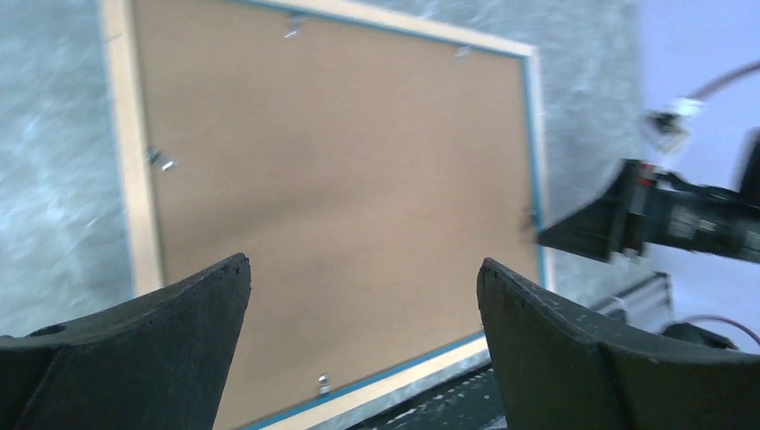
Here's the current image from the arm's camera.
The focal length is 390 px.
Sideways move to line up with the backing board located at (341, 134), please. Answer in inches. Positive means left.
1.1
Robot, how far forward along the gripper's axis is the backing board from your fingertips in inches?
7.4
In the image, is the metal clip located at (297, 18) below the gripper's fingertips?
no
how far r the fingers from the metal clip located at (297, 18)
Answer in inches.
9.9
